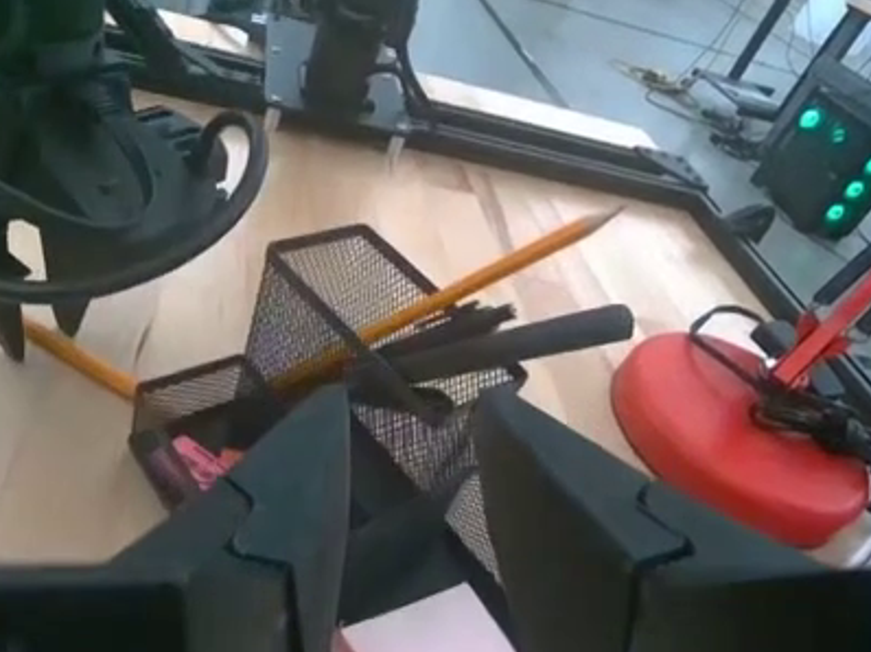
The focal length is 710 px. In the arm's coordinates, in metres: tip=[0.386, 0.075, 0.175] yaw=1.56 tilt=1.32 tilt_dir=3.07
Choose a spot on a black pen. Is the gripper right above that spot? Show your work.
Black pen: at (519, 338)
Where the gripper would land: below the image
Offset right in the image ≈ 0.047 m
Offset up in the image ≈ 0.085 m
Image right, in the arm's axes = (cos(yaw), sin(yaw)) = (cos(1.56), sin(1.56)) = (0.011, 1.000)
Image up, in the arm's axes = (-sin(yaw), cos(yaw)) = (-1.000, 0.011)
Move = offset right × image right + offset up × image up = 0.047 × (0.011, 1.000) + 0.085 × (-1.000, 0.011) = (-0.084, 0.048) m
Target = tip + move = (0.386, 0.075) + (-0.084, 0.048) = (0.302, 0.123) m
Distance to move = √((-0.084)² + 0.048²) = 0.097 m
Lined up (within 0.02 m)? 0.097 ≥ 0.02, so no
